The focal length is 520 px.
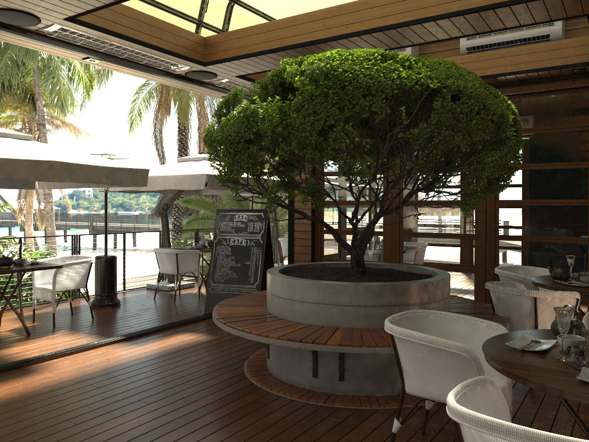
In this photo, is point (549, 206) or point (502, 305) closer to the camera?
point (502, 305)

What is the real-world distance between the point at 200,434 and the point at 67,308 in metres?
4.73

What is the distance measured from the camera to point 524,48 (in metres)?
5.89

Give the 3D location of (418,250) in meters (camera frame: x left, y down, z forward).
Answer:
(-1.75, 0.41, 7.26)

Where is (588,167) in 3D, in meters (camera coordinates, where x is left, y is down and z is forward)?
(-3.48, -0.63, 6.09)

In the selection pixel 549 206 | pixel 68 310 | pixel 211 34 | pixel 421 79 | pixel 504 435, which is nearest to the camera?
pixel 504 435

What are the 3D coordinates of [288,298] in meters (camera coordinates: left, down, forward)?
(0.05, 0.61, 4.12)

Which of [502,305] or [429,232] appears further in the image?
[429,232]

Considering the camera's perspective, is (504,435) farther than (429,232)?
No

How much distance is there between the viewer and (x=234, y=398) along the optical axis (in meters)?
3.85

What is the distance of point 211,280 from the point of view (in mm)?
6925

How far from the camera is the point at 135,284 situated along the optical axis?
902 inches

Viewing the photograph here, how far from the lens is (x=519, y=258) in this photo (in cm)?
654

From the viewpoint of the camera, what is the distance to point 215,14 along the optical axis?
5842mm

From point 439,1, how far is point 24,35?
3602 millimetres

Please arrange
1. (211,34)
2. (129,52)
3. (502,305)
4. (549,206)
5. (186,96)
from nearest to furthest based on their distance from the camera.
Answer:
(502,305)
(129,52)
(211,34)
(549,206)
(186,96)

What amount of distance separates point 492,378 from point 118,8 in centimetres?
430

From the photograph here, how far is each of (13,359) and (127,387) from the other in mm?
1483

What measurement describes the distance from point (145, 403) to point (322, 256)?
15.3 feet

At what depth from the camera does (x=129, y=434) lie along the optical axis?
10.6 ft

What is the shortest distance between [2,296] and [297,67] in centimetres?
437

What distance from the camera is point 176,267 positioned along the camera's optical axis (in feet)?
25.5

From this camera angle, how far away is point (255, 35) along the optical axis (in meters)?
5.24
